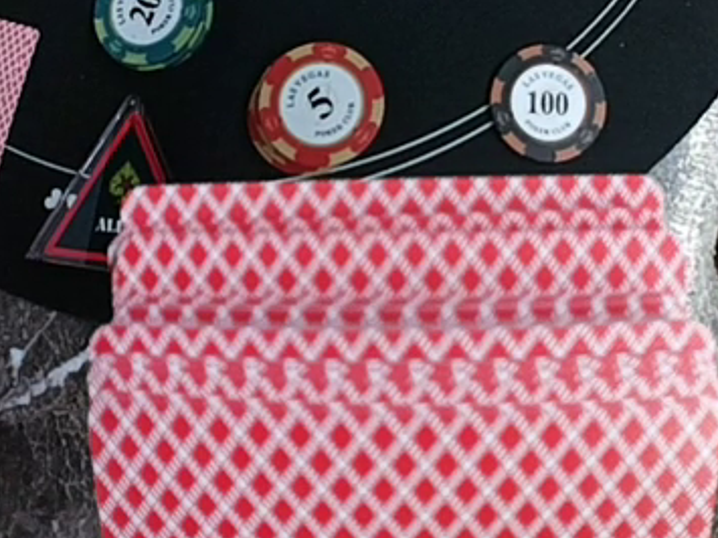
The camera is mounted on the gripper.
<question>I want to know how far the deck @ (401, 447) is from the camera. (in millimeters) Format: JSON</question>
<answer>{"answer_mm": 63}</answer>
<question>Roughly how far is the surface at (553, 241) from the deck @ (401, 447) in the actual scene, in millimeters? Format: JSON</question>
<answer>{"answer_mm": 26}</answer>
<question>checking depth order, the surface at (367, 9) or the surface at (126, 259) nearer the camera? Format: JSON</question>
<answer>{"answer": "surface at (126, 259)"}</answer>
<question>Figure out whether the surface at (571, 494) or the surface at (694, 98) is nearer the camera. Format: JSON</question>
<answer>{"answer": "surface at (571, 494)"}</answer>
<question>Length of the straight line joining the surface at (694, 98) and the surface at (468, 530), in millimeters? Format: JSON</question>
<answer>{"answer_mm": 208}</answer>
<question>depth of the surface at (468, 530)
(in millimeters) Format: JSON</question>
<answer>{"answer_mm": 63}</answer>
